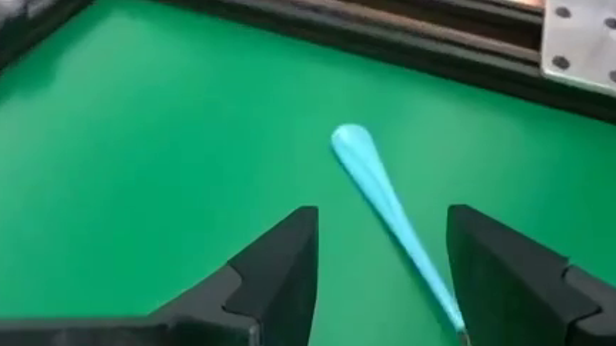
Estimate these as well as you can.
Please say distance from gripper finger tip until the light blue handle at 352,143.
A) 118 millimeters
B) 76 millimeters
A) 118 millimeters
